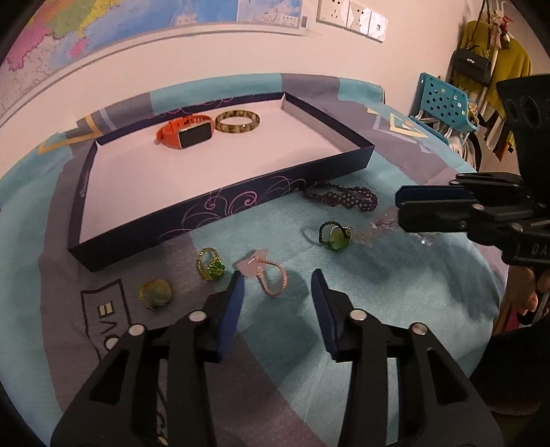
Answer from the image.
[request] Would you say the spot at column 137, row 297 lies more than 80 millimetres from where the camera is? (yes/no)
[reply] yes
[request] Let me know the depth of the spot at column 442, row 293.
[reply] 132 millimetres
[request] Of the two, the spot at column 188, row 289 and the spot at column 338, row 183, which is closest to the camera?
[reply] the spot at column 188, row 289
